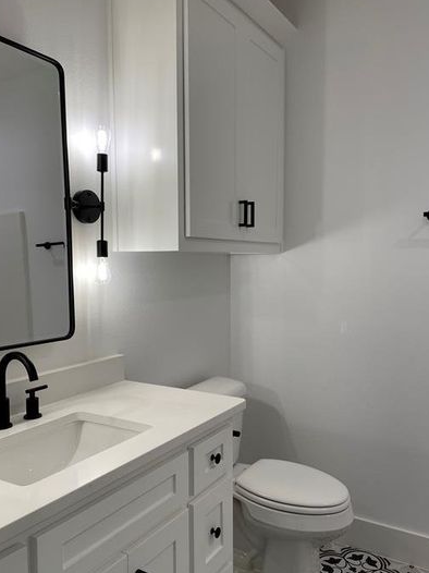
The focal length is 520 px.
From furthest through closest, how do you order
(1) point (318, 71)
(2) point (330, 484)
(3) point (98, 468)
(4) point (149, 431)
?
(1) point (318, 71) → (2) point (330, 484) → (4) point (149, 431) → (3) point (98, 468)

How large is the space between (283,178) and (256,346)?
82cm

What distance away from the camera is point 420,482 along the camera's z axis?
2209 millimetres

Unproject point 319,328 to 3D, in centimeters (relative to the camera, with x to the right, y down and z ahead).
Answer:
(48, 19, 241)

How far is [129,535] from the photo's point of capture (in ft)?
3.77

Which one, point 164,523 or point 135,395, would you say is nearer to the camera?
point 164,523

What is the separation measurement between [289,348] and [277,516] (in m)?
0.84

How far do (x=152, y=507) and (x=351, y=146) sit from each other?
173cm

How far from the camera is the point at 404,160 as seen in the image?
2183mm

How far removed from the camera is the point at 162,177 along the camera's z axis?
172 cm

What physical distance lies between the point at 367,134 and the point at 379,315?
0.78m

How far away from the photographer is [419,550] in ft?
7.23

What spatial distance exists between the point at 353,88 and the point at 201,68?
830 mm

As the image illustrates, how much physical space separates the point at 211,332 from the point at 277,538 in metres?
0.93

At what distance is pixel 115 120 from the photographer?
1.81m

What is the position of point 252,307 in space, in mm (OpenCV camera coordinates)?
(185, 105, 2577)

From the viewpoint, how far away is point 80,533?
1026 millimetres

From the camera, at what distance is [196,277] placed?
2.32 metres

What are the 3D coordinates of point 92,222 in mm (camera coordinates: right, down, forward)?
(-400, -208, 1719)

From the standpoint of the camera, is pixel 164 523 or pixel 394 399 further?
pixel 394 399

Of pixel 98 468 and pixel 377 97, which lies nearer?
pixel 98 468

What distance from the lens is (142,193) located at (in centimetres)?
177

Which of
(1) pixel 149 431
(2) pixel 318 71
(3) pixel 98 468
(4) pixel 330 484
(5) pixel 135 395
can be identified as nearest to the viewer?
(3) pixel 98 468
